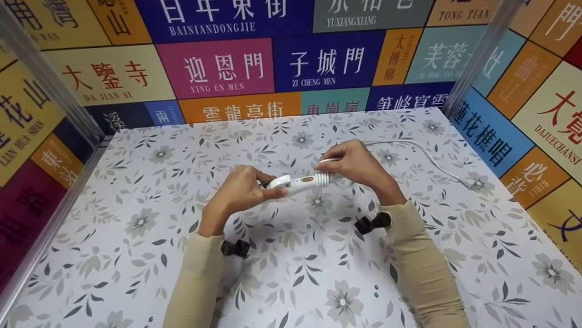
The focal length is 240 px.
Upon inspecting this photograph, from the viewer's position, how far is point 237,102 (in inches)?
30.81

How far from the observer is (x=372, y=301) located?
0.449 metres

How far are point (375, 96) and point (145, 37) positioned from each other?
70.2 centimetres

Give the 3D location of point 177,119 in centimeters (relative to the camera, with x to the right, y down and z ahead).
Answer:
(-36.5, -16.3, 80.9)

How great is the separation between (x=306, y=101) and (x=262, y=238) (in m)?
0.477

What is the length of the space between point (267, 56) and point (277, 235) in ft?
1.606

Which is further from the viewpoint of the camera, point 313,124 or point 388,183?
point 313,124

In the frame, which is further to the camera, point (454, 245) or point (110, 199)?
point (110, 199)

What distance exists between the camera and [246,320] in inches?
17.00

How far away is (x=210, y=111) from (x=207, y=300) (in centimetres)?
58.8

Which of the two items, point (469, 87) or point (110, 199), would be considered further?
point (469, 87)

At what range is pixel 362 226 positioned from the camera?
0.431 meters

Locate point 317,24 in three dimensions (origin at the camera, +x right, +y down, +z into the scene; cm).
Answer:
(8.5, -37.2, 62.2)

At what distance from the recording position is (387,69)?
0.737 m

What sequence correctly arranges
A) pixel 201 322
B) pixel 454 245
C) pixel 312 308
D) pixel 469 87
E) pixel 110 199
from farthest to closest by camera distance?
1. pixel 469 87
2. pixel 110 199
3. pixel 454 245
4. pixel 312 308
5. pixel 201 322

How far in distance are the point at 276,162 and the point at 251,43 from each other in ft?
1.084

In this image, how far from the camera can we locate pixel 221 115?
806 millimetres

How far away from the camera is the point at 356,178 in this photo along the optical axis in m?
0.420

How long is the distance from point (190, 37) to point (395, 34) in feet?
1.811

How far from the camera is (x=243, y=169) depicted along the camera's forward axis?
0.425 meters

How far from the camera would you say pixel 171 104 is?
2.522 feet

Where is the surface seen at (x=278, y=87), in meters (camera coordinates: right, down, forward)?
(-0.021, -0.252, 0.753)

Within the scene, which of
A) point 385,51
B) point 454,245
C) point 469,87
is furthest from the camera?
point 469,87
